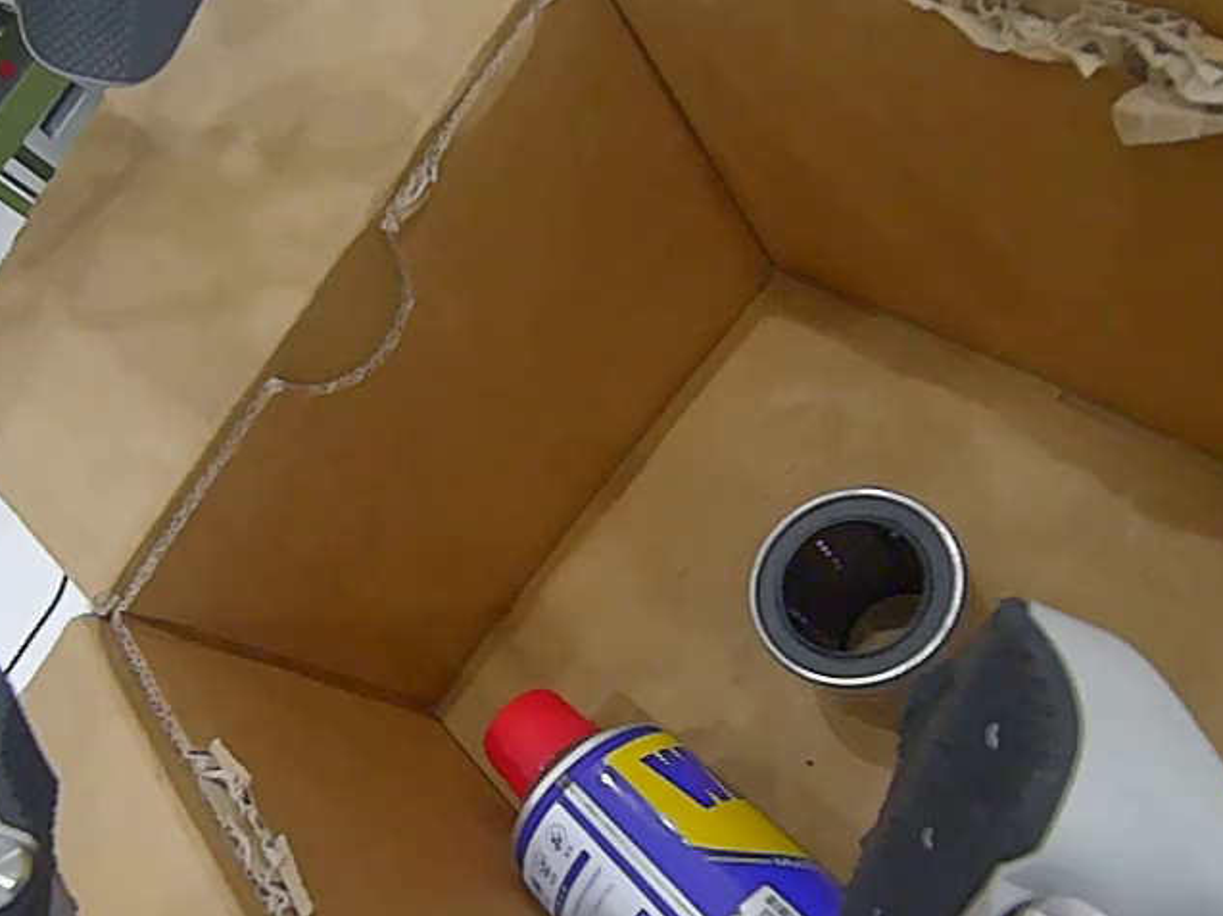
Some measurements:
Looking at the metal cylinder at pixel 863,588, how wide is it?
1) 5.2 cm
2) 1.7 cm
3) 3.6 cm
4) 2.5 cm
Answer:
1)
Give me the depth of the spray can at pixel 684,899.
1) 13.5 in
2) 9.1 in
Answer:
2)
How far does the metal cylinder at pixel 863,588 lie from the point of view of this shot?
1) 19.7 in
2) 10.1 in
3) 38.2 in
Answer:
2)
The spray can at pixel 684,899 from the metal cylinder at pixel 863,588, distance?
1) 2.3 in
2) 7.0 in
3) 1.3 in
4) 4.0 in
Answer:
4)
